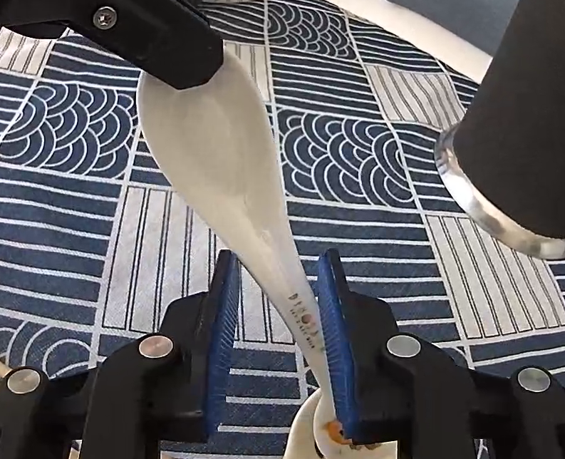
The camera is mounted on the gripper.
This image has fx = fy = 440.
From the lens, the white ceramic spoon @ <216, 145> is about 0.11 meters away.
In this image, the depth of the decorated spoon @ <337, 458> is roughly 0.13 meters.
In this image, the depth of the point at <146, 303> is roughly 0.16 meters.
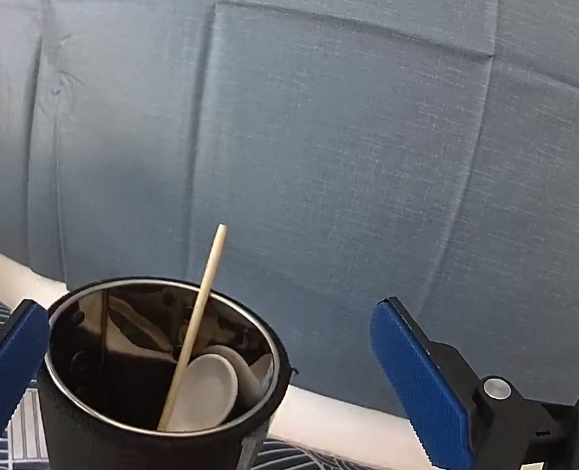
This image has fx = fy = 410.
From the lens, the blue-grey fabric panel @ <339, 46> is about 0.26 meters away.
In this image, the depth of the spoon @ <206, 393> is roughly 0.20 meters.
In this image, the depth of the holder @ <156, 439> is roughly 0.12 meters.
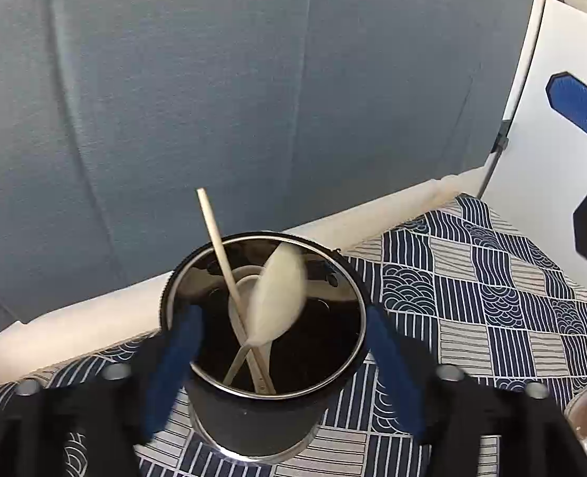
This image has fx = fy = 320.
From the lens, the point at <333, 465> is about 0.22 meters away.
In this image, the depth of the point at <18, 92> is roughly 0.14 meters.
In this image, the depth of the black utensil cup @ <264, 403> is roughly 0.12 meters.
